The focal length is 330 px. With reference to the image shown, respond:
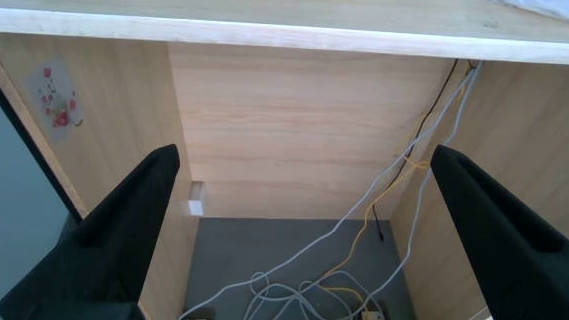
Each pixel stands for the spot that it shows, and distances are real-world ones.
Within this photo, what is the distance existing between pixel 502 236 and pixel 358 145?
81.5cm

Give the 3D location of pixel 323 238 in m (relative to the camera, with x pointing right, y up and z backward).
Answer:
(0.124, -0.256, -1.062)

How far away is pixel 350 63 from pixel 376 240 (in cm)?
61.1

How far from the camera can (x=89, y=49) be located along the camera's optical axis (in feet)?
1.218

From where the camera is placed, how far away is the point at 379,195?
1.037m

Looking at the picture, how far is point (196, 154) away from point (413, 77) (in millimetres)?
573

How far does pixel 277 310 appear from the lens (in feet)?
3.021

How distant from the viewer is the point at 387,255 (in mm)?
1045

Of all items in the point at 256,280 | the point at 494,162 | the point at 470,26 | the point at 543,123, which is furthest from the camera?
the point at 256,280

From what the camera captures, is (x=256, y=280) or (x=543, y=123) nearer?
(x=543, y=123)

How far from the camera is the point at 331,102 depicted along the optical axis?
2.586ft

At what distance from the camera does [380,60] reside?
723 millimetres

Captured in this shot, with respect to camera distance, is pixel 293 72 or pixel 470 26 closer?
pixel 470 26

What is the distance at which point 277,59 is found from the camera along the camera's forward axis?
27.67 inches

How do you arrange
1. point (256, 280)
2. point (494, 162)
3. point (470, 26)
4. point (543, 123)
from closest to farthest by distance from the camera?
point (470, 26) < point (543, 123) < point (494, 162) < point (256, 280)

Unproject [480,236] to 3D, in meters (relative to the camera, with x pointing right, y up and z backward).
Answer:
(0.060, -0.024, -0.101)

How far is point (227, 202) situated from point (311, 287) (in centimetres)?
36.4

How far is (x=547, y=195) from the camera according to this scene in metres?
0.536

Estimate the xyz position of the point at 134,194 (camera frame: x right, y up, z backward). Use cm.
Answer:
(-4.6, -1.1, -9.9)

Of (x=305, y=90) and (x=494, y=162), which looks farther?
(x=305, y=90)

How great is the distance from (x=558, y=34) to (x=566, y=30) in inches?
0.50

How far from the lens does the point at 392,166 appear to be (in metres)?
0.943

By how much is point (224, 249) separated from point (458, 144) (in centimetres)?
71.8
